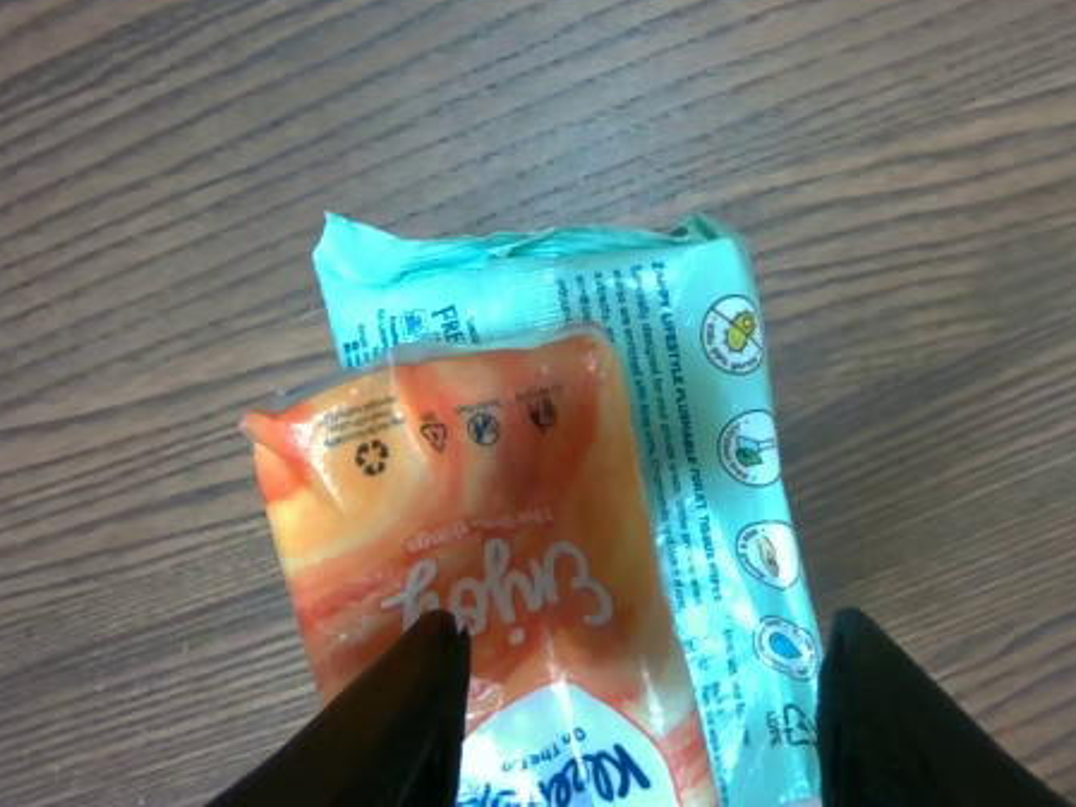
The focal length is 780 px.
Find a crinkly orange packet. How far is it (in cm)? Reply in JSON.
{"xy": [451, 475], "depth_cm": 10.3}
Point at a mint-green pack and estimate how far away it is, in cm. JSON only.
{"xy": [660, 288], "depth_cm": 12.2}
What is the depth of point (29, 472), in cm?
22.8
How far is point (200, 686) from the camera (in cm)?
23.5
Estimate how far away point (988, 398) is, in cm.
24.5
